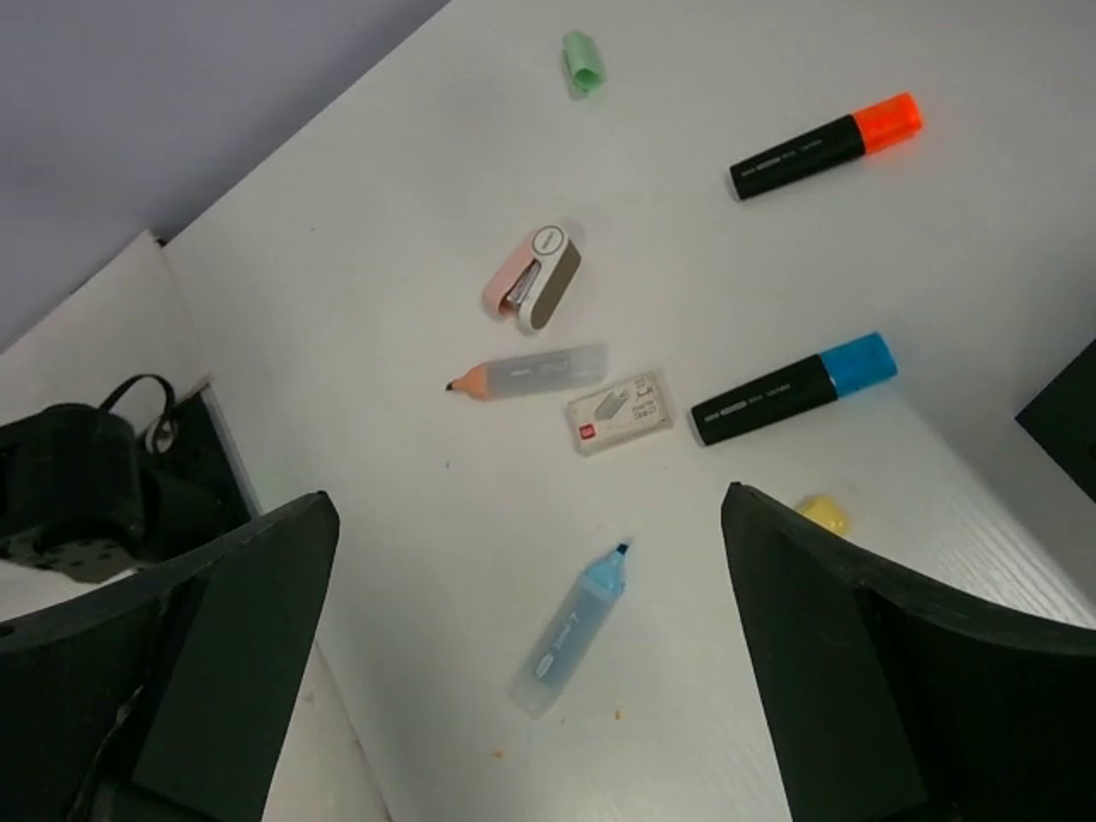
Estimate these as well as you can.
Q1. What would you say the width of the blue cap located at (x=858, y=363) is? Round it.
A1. 3 cm.

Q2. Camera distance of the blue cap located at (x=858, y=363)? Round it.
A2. 34 cm.

